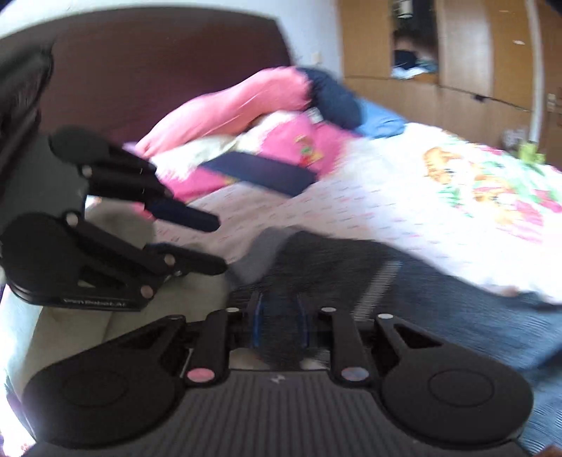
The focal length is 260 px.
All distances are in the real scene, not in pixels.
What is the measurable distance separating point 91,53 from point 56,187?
2.358ft

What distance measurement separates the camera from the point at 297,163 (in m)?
0.61

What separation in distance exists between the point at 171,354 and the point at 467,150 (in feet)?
3.14

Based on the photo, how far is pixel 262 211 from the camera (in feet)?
1.31

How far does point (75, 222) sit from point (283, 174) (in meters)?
0.47

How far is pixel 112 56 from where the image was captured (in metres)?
0.50

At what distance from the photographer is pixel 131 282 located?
10.9 centimetres

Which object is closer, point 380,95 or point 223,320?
point 223,320

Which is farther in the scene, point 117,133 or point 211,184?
point 117,133

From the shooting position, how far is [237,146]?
66.3 centimetres

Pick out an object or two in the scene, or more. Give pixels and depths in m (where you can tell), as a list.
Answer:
- dark grey pants (403,277): 0.192 m
- floral cartoon-print cover (438,196)
- beige garment (197,291)
- grey cuff (260,253)

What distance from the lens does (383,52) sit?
153.3 cm

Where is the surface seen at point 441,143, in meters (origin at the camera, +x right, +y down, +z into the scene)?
(0.554, -0.321, 0.715)

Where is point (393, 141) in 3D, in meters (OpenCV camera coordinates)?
(0.343, -0.290, 0.683)

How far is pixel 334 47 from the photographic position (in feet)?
5.36

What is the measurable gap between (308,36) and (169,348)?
1.90 meters

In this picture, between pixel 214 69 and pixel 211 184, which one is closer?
pixel 211 184

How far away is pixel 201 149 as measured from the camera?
57.9 centimetres
